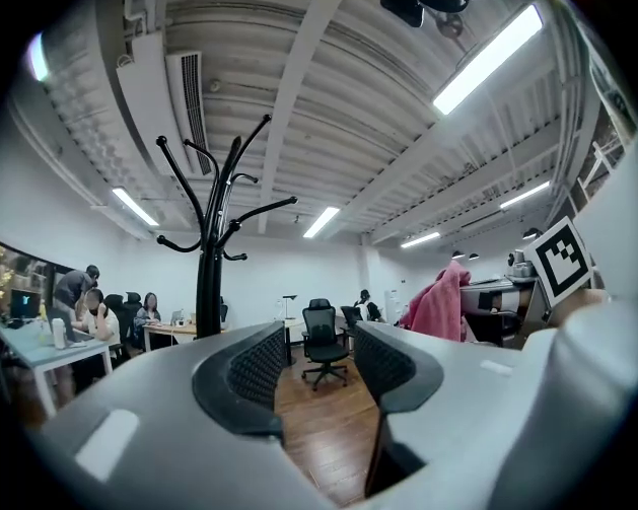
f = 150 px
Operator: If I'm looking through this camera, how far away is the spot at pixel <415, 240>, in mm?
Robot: Relative to the camera, the spot at pixel <415, 240> sits at a depth of 3419 millimeters.
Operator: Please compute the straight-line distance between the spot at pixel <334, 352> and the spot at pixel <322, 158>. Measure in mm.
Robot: The segment joining the spot at pixel <334, 352> and the spot at pixel <322, 158> has a length of 2564 millimeters.
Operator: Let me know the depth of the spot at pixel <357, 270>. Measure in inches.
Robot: The distance between the lens and the spot at pixel <357, 270> is 159.6 inches.
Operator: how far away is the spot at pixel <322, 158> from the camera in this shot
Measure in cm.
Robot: The camera sees the spot at pixel <322, 158> at a depth of 187.0 centimeters.
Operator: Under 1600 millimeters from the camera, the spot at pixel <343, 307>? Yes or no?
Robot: no
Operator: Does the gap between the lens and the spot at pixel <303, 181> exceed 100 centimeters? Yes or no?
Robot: yes
